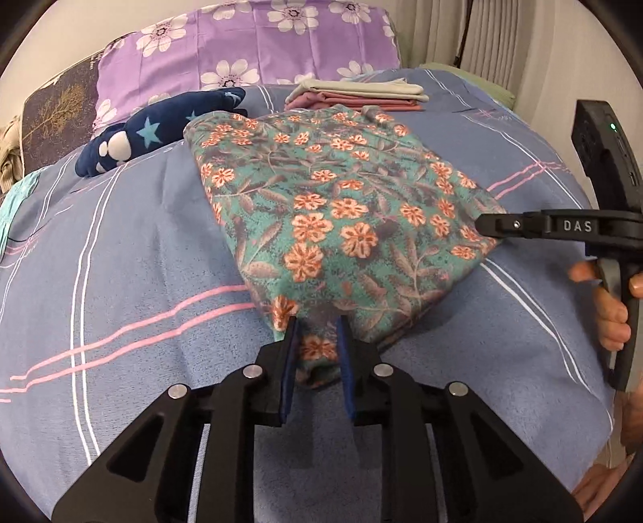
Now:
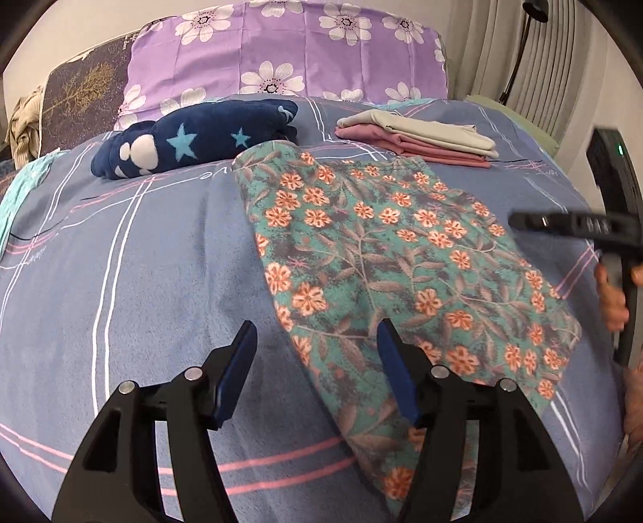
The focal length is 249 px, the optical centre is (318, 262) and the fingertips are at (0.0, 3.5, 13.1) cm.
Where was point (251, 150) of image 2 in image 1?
[197, 118]
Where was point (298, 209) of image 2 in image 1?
[226, 142]
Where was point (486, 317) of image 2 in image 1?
[380, 185]
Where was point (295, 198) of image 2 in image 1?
[225, 135]
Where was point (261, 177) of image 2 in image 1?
[201, 129]
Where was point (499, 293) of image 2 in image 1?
[396, 173]
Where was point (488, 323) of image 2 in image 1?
[381, 188]
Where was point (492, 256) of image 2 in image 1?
[394, 152]
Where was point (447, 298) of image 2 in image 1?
[342, 173]
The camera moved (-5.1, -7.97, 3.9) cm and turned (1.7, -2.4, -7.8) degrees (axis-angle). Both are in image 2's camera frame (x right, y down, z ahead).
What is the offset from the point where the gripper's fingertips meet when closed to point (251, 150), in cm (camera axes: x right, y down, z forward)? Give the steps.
Match in image 1: (197, 118)
Lens distortion: too large to triangulate
Depth ≈ 20.6 cm
Right of the camera ≈ -6.1 cm
Down from the camera ≈ -10.3 cm
From the fingertips = (right, down, depth) - fingertips = (-6.1, -10.3, 20.6) - (0.0, 3.5, 13.1) = (-6.1, -13.8, 7.5) cm
If I closed now, would that point be between the fingertips? no
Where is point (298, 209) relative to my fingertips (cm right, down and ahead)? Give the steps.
Match in image 1: (226, 142)
Lens distortion: too large to triangulate
Depth ≈ 17.9 cm
Right of the camera = (x - centre x) * depth / focal length = (298 - 318) * 17.9 / 249 = -1.4 cm
Down from the camera = (y - centre y) * depth / focal length = (209 - 262) * 17.9 / 249 = -3.8 cm
From the fingertips = (right, down, depth) - fingertips = (-1.4, -3.8, 17.9) - (0.0, 3.5, 13.1) = (-1.4, -7.3, 4.8) cm
If I closed now, would that point be between the fingertips? no
